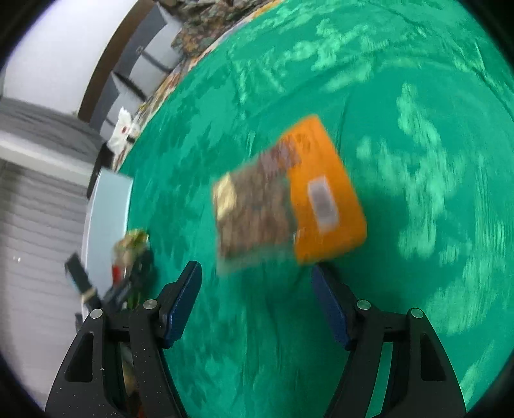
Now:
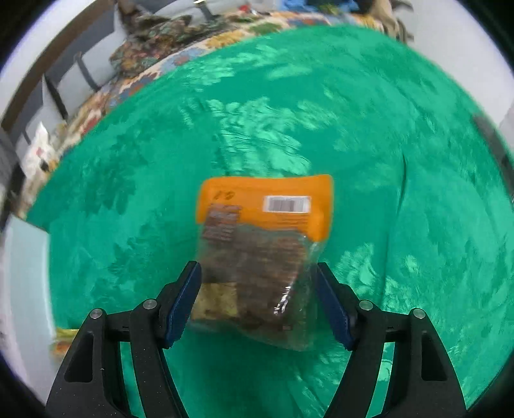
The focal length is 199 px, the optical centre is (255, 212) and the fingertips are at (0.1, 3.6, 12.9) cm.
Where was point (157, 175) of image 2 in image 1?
[202, 116]
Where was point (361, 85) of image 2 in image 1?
[354, 17]
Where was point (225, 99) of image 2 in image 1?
[248, 57]
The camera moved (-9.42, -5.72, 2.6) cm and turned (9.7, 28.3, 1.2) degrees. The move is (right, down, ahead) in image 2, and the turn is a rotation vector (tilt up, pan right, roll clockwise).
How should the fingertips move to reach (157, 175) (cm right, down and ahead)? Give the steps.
In image 1: (202, 116)
Lens distortion: large, but it has little effect on this depth
Corrected for the turn = (202, 116) rotated by (-9.7, -28.3, -1.2) degrees = (76, 135)
Parallax in x = 76 - 157 = -81 px
Pixels from centre = 76 - 255 = -179 px
Depth = (focal length × move right - pixels from centre × move ahead) / parallax = (199 × (-9.42) - (-179) × 2.6) / (-81) = (-1874.58 - (-465.4)) / (-81) = -1409.18 / (-81) = 17.4 cm
Right of the camera ≈ -9.6 cm
Down from the camera ≈ -3.6 cm
From the fingertips = (right, down, depth) - fingertips = (-9.6, -3.6, 17.4) - (0.1, 3.6, 12.9) = (-9.7, -7.2, 4.5) cm
Between the fingers? no
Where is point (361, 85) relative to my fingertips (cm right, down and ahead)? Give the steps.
In image 1: (354, 17)
Lens distortion: too large to triangulate
Depth ≈ 17.0 cm
Right of the camera ≈ 12.3 cm
Down from the camera ≈ -14.7 cm
From the fingertips = (right, down, depth) - fingertips = (12.3, -14.7, 17.0) - (0.1, 3.6, 12.9) = (12.2, -18.3, 4.1) cm
Between the fingers? no
